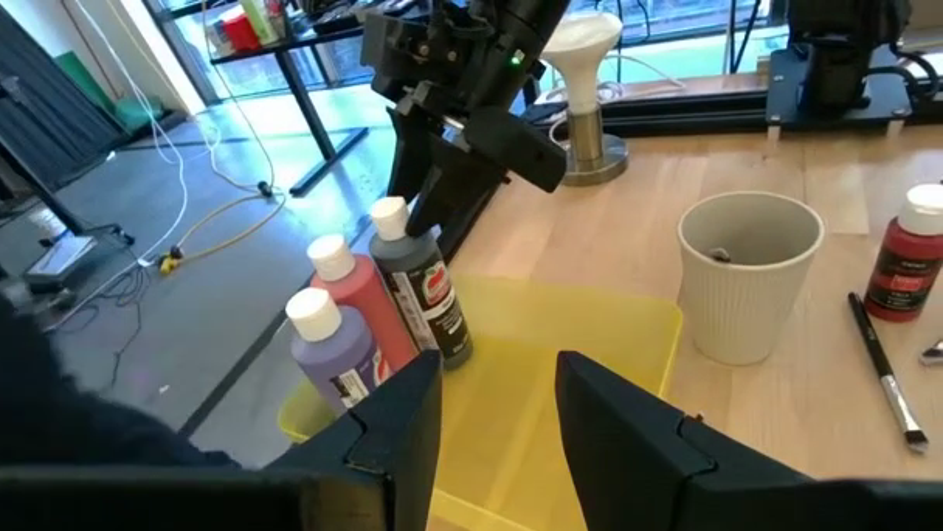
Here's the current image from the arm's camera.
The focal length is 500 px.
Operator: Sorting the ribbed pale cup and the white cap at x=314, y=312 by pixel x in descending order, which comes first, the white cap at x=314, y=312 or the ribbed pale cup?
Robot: The ribbed pale cup.
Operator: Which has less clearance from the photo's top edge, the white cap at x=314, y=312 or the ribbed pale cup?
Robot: The ribbed pale cup.
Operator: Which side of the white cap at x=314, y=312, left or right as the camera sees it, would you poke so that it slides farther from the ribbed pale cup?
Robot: Right.
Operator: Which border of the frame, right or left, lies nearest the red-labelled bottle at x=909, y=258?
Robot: Right.
